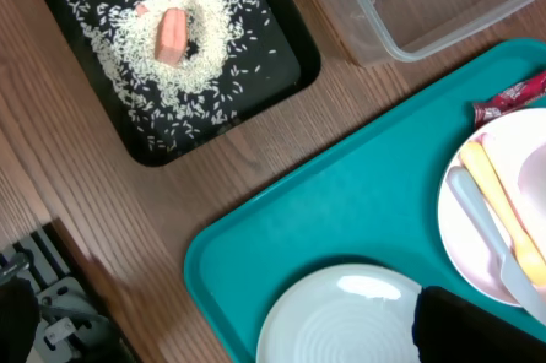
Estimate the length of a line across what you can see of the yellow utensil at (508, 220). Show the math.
Real size: about 15.7 cm
Endpoints: (466, 143), (544, 284)
Apparent size = sqrt((544 - 466)^2 + (284 - 143)^2) = 161 px
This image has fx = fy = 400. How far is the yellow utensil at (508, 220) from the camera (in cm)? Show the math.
Distance = focal length * real size / apparent size = 400 * 15.7 / 161 = 39.0 cm
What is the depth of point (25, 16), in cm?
37.3
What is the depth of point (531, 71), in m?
0.376
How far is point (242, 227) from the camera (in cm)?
38.6
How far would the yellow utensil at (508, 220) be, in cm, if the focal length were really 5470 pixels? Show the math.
Distance = focal length * real size / apparent size = 5470 * 15.7 / 161 = 533.4 cm
